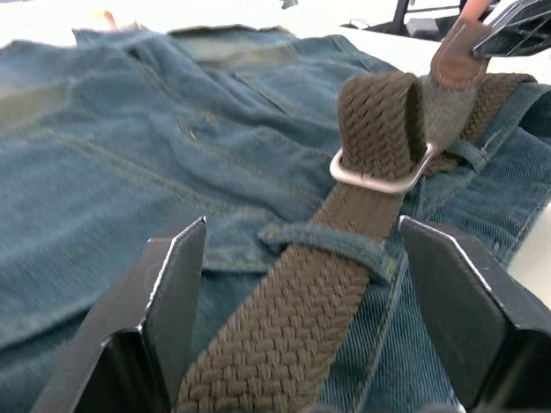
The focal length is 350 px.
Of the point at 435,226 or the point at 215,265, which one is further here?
the point at 215,265

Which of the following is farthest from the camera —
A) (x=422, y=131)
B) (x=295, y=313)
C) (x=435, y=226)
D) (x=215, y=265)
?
(x=422, y=131)

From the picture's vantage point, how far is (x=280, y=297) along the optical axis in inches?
4.57

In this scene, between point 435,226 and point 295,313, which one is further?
point 295,313

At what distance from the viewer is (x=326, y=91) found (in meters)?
0.302

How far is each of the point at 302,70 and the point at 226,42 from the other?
5.17 inches

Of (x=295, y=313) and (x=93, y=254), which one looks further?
(x=93, y=254)

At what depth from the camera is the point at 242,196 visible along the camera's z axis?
0.180 metres

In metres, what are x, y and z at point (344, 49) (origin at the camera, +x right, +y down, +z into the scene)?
(0.081, -0.184, 0.406)

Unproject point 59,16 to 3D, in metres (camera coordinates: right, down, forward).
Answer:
(-0.311, -0.274, 0.494)

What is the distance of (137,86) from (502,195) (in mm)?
264

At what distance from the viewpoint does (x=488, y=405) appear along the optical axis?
2.40 inches

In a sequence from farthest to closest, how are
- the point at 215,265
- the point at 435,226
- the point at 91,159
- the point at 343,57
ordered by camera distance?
the point at 343,57 → the point at 91,159 → the point at 215,265 → the point at 435,226

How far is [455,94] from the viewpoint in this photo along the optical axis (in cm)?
21.9

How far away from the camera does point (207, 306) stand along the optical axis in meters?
0.125

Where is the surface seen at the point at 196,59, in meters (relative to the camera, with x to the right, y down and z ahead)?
(-0.080, -0.148, 0.347)

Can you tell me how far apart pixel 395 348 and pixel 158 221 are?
0.114 m

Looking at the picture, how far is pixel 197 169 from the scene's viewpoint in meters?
0.196

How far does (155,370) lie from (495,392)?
0.060m

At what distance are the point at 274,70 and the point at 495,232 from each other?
0.254 m

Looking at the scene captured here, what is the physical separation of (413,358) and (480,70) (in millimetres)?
182

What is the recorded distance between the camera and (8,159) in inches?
7.79

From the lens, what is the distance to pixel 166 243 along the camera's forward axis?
7.4 centimetres
